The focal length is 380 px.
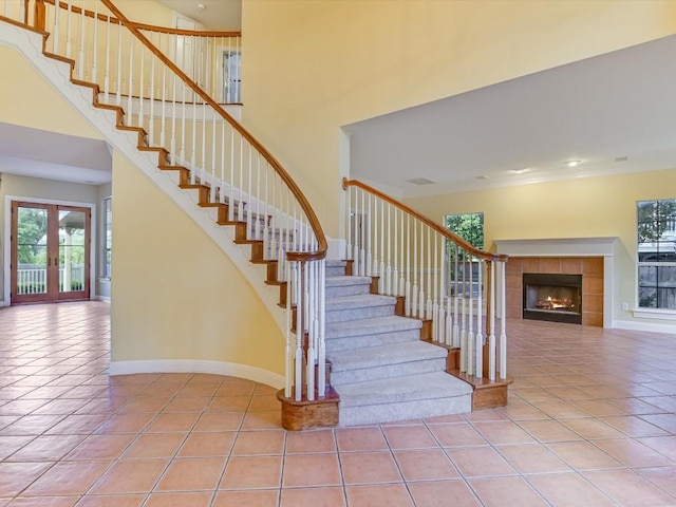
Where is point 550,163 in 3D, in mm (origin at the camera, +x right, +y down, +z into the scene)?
(3361, -1426, 5926)

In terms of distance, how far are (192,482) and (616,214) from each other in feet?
23.4

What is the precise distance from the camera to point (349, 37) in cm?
414

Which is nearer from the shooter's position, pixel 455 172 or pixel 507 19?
pixel 507 19

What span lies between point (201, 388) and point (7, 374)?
6.56ft

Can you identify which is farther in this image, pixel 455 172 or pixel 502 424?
pixel 455 172

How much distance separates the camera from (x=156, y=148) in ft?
12.2

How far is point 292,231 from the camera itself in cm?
421

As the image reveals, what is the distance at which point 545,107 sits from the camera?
3.67 metres

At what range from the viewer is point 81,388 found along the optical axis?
332 centimetres

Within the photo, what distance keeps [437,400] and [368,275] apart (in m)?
1.65

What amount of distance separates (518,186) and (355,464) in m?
6.54

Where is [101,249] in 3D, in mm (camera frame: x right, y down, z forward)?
(-5932, -93, 9430)

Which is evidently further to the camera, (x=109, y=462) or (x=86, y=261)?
(x=86, y=261)

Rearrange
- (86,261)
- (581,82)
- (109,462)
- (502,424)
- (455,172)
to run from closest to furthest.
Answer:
(109,462) → (502,424) → (581,82) → (455,172) → (86,261)

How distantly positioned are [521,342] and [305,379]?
3762mm

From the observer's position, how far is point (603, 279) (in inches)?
249

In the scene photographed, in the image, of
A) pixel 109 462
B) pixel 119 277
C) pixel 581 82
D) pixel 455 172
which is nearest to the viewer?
pixel 109 462

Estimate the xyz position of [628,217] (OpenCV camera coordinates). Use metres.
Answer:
(4.78, -0.60, 6.17)

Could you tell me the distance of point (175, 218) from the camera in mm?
3801

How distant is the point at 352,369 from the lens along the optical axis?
9.59 ft

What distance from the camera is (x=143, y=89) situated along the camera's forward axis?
430 centimetres

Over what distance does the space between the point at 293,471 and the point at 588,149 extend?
548cm
